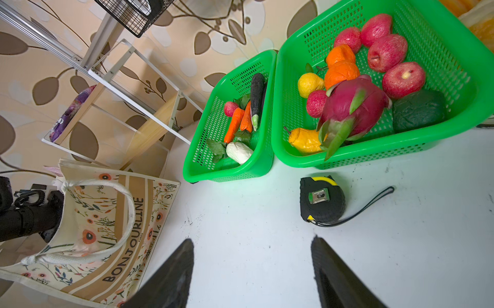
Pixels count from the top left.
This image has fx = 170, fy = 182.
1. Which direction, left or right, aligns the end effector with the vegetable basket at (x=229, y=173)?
Left
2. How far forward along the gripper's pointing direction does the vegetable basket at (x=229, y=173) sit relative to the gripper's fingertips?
22.7 cm
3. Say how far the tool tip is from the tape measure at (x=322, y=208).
20.8 cm
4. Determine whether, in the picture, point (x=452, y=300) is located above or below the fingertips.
Below
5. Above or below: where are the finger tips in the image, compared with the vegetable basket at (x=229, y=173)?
Below
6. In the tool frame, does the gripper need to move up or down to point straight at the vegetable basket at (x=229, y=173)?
Down
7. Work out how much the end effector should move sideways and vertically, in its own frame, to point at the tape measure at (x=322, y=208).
Right by 11.0 cm; down by 11.0 cm
